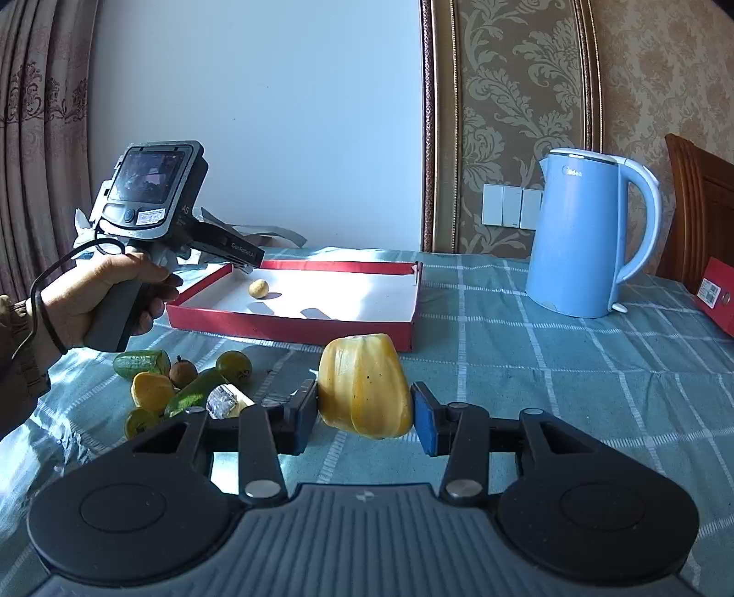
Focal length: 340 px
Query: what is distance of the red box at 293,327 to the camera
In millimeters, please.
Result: 363
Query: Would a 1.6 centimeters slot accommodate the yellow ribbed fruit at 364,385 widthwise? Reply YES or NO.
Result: NO
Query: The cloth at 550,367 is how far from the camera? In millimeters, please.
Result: 320
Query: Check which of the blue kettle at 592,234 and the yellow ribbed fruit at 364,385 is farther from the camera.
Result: blue kettle
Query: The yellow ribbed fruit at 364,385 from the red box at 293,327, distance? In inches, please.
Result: 9.8
